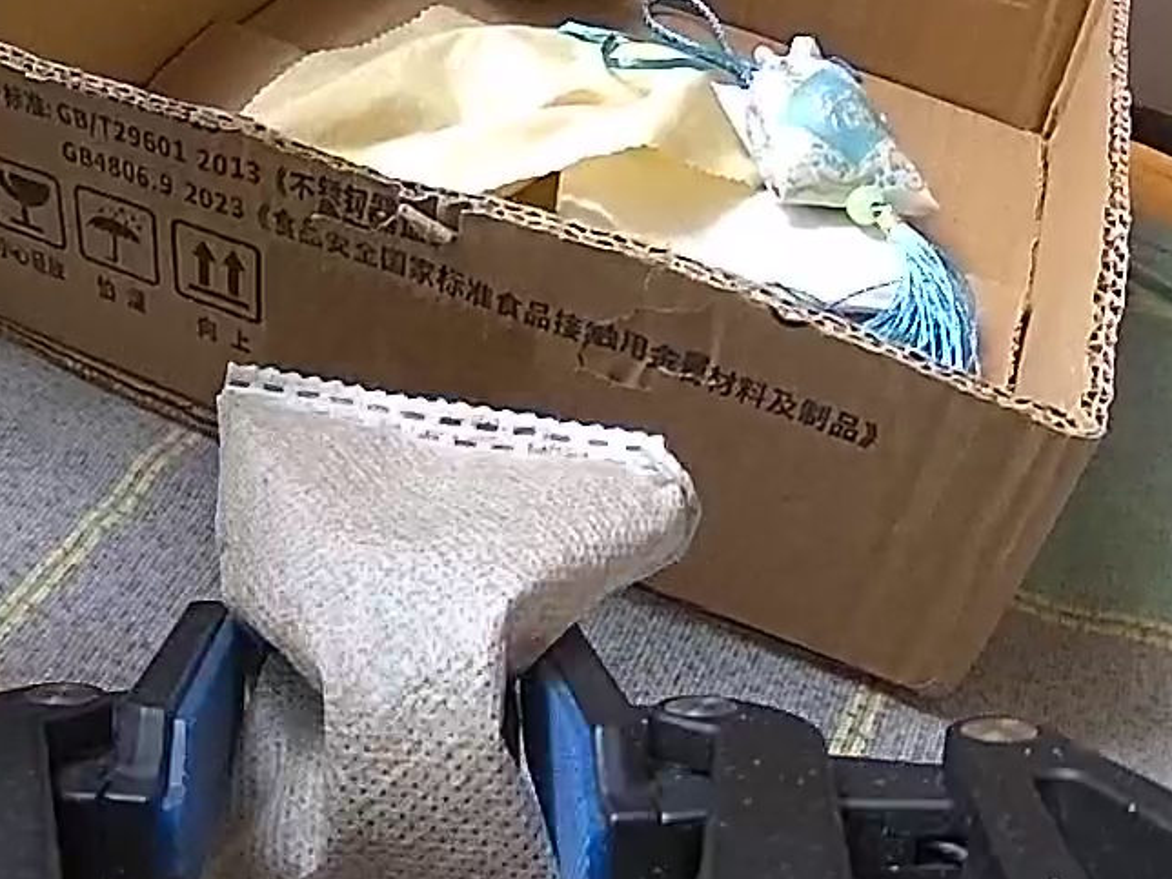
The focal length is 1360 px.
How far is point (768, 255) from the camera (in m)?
0.320
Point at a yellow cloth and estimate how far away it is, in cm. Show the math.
Location: (444, 101)
Edges: (293, 65), (754, 166)
Size in the image = sqrt((754 - 293)^2 + (166 - 65)^2) = 472 px
Real size: about 12.9 cm
Depth = focal length * real size / size in the image = 1360 * 12.9 / 472 = 37.2 cm
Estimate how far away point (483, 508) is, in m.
0.139
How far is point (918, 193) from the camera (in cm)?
32.7
